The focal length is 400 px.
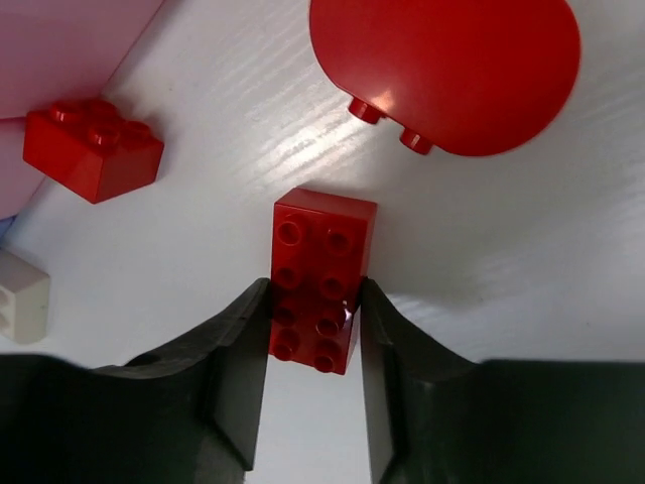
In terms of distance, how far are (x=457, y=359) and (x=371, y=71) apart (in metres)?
0.07

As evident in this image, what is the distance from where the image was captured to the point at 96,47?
126 millimetres

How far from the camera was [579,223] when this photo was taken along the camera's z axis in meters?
0.12

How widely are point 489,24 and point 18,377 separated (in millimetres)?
97

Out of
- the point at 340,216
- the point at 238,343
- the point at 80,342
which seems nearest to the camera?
the point at 238,343

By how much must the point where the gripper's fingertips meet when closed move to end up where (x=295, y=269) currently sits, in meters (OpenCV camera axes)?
(-0.006, -0.009, -0.015)

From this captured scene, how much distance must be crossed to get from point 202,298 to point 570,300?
0.480 ft

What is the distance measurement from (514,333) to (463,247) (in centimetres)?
3.8

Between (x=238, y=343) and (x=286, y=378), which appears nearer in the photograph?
(x=238, y=343)

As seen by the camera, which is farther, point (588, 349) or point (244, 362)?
point (588, 349)

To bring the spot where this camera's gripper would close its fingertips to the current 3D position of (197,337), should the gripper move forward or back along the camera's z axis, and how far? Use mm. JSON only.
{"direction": "back", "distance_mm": 59}

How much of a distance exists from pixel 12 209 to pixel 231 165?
0.368 ft

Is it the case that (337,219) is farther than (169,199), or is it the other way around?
(169,199)

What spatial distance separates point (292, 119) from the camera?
13.6cm

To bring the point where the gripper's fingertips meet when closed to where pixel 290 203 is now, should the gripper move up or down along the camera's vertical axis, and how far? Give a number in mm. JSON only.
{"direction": "up", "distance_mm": 31}

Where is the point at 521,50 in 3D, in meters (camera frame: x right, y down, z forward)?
(0.041, -0.040, 0.084)

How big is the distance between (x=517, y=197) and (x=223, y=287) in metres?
0.12

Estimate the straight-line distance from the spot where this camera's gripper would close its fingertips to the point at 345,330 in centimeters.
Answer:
2.0

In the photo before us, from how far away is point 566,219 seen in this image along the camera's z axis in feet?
0.40

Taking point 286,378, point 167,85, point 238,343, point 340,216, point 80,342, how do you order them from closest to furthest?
1. point 238,343
2. point 340,216
3. point 167,85
4. point 286,378
5. point 80,342

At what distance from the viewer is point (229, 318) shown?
0.10 meters

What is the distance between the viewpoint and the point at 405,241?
0.461 feet

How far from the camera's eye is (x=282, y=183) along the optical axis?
0.15 meters

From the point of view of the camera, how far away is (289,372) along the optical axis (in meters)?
0.18

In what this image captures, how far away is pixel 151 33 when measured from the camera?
0.14 meters

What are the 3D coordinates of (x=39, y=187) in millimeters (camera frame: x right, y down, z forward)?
(-135, -24, 181)

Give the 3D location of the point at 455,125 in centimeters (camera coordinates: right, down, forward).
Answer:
(2.9, -2.7, 9.3)
